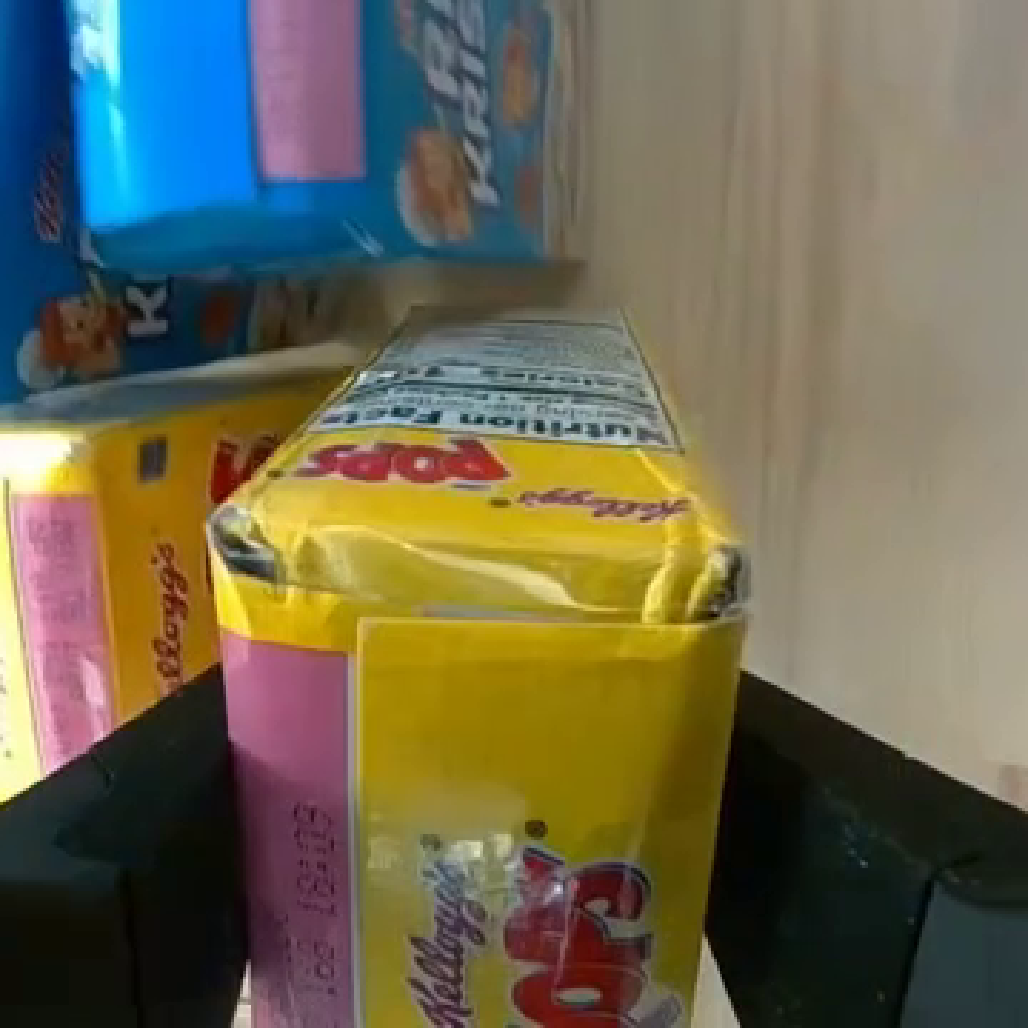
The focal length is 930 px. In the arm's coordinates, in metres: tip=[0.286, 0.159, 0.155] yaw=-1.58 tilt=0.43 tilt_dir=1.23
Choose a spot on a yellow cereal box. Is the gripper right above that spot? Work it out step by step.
Yellow cereal box: pixel (472, 543)
Spot straight below the gripper: (479, 682)
Gap right in the image ≈ 0.011 m
Gap up in the image ≈ 0.026 m
Image right, in the arm's axes = (cos(yaw), sin(yaw)) = (cos(-1.58), sin(-1.58)) = (-0.009, -1.000)
Image up, in the arm's axes = (-sin(yaw), cos(yaw)) = (1.000, -0.009)
Move = gap right * image right + gap up * image up = 0.011 * (-0.009, -1.000) + 0.026 * (1.000, -0.009) = (0.026, -0.011) m
Target = tip + move = (0.286, 0.159) + (0.026, -0.011) = (0.312, 0.148) m
Distance to move = sqrt(0.026^2 + (-0.011)^2) = 0.028 m
Lined up (within 0.02 m)? 0.028 >= 0.02, so no
